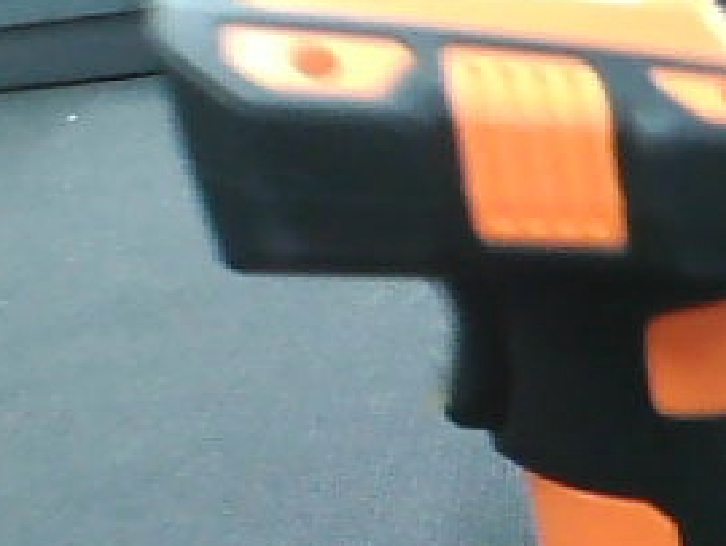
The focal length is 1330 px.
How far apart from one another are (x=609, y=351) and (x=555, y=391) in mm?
12

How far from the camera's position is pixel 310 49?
0.18m

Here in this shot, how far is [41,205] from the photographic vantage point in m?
0.68

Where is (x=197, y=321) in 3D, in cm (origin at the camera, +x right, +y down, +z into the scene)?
(-6.5, 2.0, 52.9)

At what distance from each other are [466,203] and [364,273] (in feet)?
0.06

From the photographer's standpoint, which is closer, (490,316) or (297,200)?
(297,200)

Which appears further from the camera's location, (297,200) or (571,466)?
(571,466)

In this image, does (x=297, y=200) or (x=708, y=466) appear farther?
(x=708, y=466)

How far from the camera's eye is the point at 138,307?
0.55m

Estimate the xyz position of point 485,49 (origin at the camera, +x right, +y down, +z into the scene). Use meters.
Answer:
(0.017, -0.031, 0.184)

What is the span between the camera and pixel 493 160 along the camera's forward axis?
0.588 ft

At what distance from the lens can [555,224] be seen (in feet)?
0.60

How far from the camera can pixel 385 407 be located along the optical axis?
0.44m

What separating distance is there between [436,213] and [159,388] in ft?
1.05

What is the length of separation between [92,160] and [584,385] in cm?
55.3

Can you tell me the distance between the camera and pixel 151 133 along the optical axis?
0.75 metres

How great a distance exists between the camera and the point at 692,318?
0.21 metres

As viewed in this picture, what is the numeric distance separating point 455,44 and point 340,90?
0.064 ft

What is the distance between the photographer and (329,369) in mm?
472

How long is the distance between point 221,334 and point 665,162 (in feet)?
1.16

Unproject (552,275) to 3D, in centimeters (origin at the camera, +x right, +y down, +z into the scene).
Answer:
(2.8, 0.0, 19.5)
